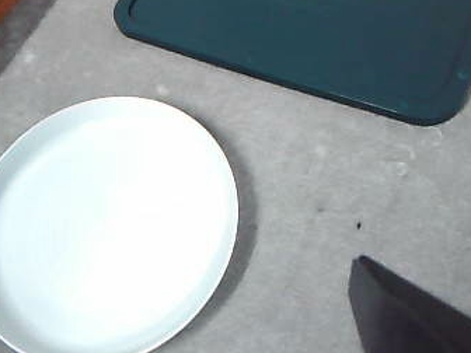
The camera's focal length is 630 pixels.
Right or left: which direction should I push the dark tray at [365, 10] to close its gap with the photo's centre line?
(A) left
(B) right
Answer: (A)
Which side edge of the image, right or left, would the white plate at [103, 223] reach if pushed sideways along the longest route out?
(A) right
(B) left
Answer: (A)
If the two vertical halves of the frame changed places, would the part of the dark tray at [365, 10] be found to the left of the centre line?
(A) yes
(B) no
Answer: (A)
